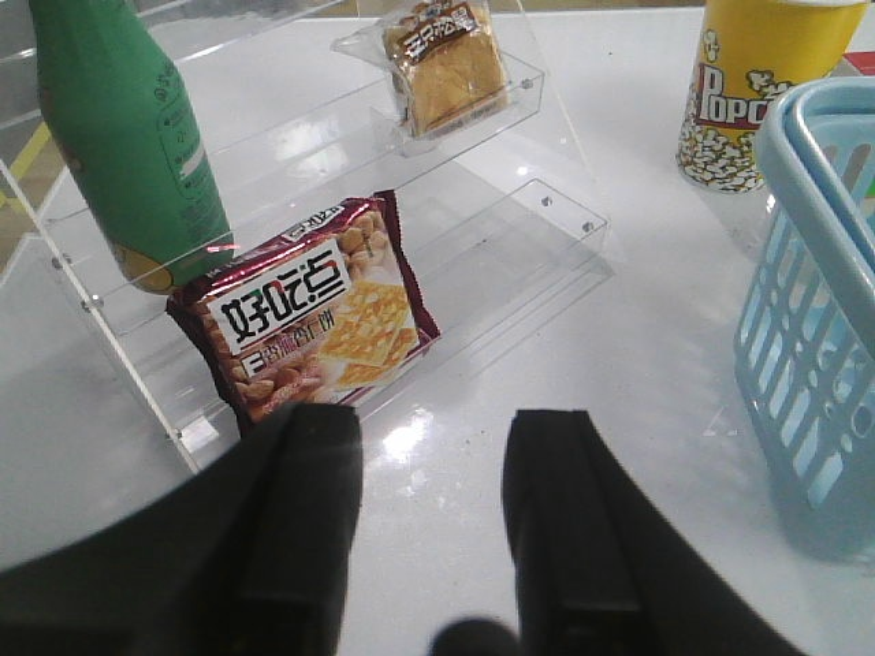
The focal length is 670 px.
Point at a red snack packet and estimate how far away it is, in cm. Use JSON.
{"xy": [317, 317], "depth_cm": 39.1}
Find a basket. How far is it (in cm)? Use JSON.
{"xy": [807, 328], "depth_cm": 34.9}
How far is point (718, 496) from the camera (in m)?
0.40
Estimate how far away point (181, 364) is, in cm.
48.0
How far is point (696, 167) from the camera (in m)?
0.60
